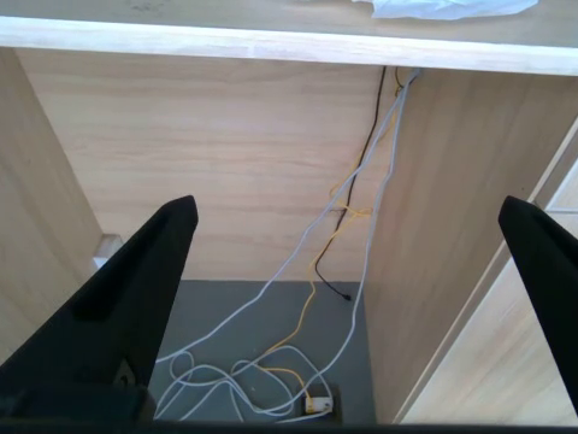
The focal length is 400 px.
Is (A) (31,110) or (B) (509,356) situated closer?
(B) (509,356)

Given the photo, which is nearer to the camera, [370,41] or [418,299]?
[370,41]

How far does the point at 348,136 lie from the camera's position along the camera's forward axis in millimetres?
849

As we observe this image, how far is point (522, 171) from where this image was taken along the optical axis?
377 millimetres

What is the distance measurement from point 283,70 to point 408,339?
1.835 feet

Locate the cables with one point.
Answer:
[298,338]

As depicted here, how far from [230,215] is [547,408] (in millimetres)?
796

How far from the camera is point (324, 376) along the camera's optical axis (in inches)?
40.70

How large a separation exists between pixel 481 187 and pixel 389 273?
0.45m

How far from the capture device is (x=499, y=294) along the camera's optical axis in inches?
17.46

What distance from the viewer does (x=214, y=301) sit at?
3.812 ft

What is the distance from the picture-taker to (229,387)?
1029 millimetres

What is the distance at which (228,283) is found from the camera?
1196 millimetres

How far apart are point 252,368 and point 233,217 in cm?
40.0

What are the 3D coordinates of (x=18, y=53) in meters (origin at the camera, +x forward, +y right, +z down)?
(0.768, -0.489, -0.297)

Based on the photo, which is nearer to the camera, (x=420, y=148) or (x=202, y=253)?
(x=420, y=148)

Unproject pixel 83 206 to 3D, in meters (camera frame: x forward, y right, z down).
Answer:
(0.993, -0.489, -0.023)

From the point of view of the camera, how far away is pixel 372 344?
1.03m
